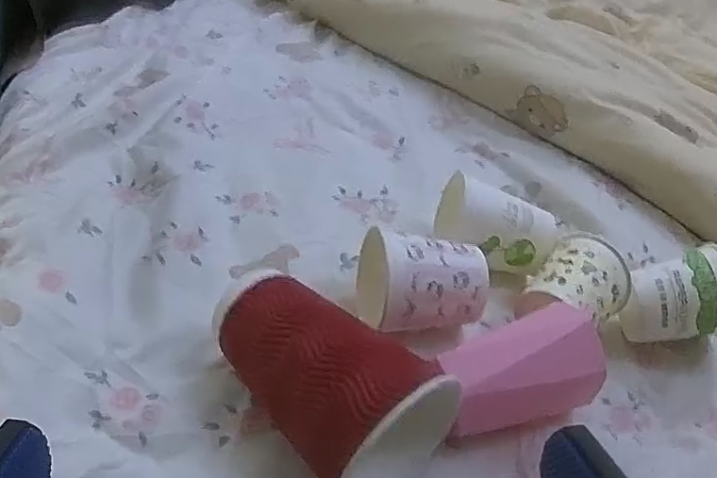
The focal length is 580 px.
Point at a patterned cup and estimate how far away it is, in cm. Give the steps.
Pixel: (412, 280)
Endpoints: (413, 329), (430, 237)
Size in the image = sqrt((430 - 413)^2 + (329 - 237)^2) = 94 px
True size: about 5.7 cm
Distance from the camera = focal length * true size / size in the image = 580 * 5.7 / 94 = 35.2 cm
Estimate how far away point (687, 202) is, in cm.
45.2
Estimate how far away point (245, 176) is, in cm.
48.1
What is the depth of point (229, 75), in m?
0.59
